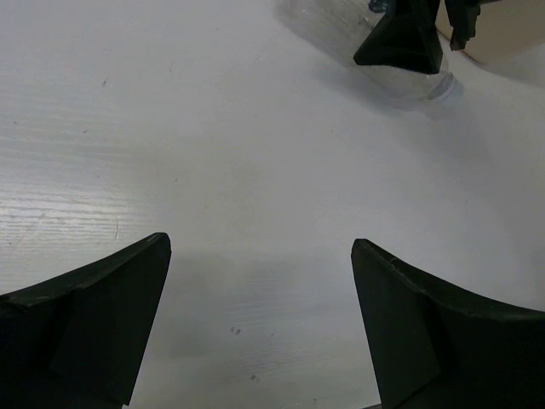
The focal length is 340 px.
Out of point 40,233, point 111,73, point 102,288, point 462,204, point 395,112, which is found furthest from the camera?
point 462,204

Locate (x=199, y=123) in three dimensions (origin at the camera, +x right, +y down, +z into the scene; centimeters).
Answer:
(-5.8, -6.8, 26.8)

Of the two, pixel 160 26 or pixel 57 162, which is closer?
pixel 57 162

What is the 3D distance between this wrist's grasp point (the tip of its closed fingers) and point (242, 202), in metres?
0.128

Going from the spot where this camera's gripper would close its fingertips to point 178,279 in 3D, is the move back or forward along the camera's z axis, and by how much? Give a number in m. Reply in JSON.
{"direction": "forward", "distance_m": 0.097}

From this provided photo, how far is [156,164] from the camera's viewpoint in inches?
9.85

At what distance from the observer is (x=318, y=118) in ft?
1.037

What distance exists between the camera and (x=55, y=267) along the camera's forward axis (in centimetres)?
21.6

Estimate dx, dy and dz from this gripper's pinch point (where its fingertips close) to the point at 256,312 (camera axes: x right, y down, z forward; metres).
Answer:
(-0.007, 0.067, 0.118)

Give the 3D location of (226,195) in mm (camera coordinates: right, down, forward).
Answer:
(-37, -10, 270)

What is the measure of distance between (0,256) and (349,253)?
26.3 cm

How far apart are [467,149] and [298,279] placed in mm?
276

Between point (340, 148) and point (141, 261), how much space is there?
0.243 meters

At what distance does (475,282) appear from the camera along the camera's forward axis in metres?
0.379

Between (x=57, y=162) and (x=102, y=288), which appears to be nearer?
(x=102, y=288)

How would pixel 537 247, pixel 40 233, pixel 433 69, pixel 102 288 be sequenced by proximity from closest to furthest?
1. pixel 102 288
2. pixel 40 233
3. pixel 433 69
4. pixel 537 247

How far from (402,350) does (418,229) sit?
286 millimetres

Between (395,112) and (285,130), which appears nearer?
(285,130)

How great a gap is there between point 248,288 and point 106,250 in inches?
4.25

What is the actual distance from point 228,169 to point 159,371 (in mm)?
158

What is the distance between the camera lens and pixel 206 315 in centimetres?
25.1

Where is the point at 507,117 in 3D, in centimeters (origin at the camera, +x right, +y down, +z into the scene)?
(31.8, -12.2, 44.6)

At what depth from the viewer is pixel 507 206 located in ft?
1.385

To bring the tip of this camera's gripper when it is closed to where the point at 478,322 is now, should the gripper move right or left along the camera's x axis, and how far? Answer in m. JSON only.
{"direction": "right", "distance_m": 0.043}

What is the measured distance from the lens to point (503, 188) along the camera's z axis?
1.386 feet

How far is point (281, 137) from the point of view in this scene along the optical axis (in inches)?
11.70

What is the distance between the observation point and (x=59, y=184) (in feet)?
0.729
